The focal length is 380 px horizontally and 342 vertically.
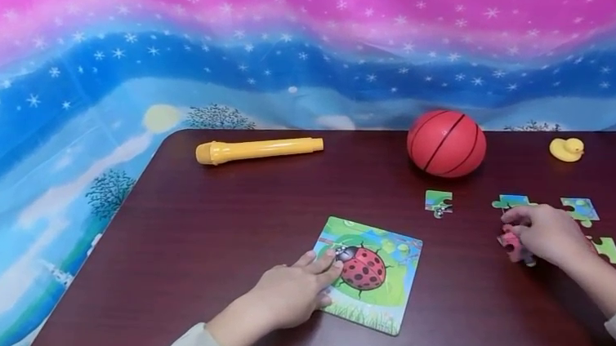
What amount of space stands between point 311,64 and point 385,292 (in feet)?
1.364

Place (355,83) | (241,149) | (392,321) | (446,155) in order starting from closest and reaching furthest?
(392,321) → (446,155) → (355,83) → (241,149)

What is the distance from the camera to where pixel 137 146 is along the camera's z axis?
2.423 feet

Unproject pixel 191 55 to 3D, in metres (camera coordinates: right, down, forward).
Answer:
(-0.198, -0.223, 0.640)

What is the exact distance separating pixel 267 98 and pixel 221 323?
0.434m

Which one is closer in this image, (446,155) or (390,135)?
(446,155)

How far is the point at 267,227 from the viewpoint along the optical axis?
2.059 ft

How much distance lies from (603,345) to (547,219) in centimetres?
16.2

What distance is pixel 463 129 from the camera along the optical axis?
0.573 m

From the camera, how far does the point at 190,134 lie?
83.0cm

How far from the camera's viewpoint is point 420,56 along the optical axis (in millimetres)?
567

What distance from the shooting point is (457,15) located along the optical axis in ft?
1.608

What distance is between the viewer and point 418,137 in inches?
23.77

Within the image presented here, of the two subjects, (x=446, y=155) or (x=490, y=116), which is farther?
(x=490, y=116)

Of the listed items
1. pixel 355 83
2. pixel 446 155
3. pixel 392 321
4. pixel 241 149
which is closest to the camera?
pixel 392 321

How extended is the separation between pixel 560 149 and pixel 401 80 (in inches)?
12.18

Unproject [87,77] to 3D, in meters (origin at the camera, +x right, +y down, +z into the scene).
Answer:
(-0.341, -0.168, 0.601)

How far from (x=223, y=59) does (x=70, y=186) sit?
1.053 ft

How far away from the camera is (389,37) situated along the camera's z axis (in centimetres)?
53.9

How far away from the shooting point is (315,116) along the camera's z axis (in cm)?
74.0

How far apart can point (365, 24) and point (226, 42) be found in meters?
0.222

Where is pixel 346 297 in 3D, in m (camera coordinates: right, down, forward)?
(0.052, 0.180, 0.532)

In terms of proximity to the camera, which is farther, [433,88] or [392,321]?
[433,88]
